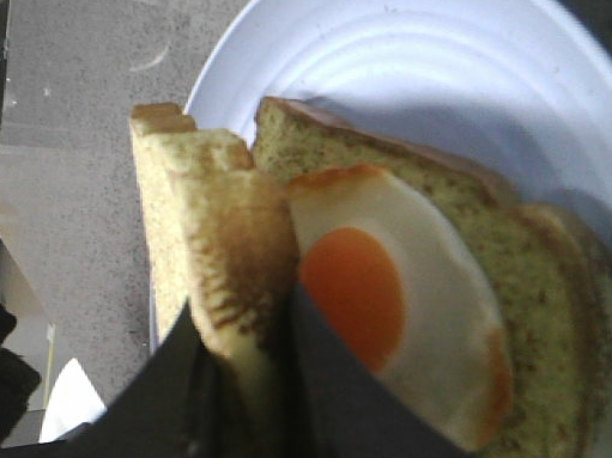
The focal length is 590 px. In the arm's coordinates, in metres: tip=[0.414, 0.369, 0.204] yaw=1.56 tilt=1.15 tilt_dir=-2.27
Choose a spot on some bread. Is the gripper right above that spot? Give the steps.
Bread: at (547, 269)
Where the gripper would land: (402, 330)
Error right in the picture ≈ 0.029 m
Error up in the picture ≈ 0.011 m
Picture right, in the arm's axes = (cos(yaw), sin(yaw)) = (cos(1.56), sin(1.56)) = (0.011, 1.000)
Picture up, in the arm's axes = (-sin(yaw), cos(yaw)) = (-1.000, 0.011)
Move = error right * picture right + error up * picture up = 0.029 * (0.011, 1.000) + 0.011 * (-1.000, 0.011) = (-0.011, 0.029) m
New position = tip + move = (0.414, 0.369) + (-0.011, 0.029) = (0.403, 0.398) m
Distance to move = sqrt((-0.011)^2 + 0.029^2) = 0.031 m
Lined up (within 0.02 m)? 0.031 >= 0.02, so no
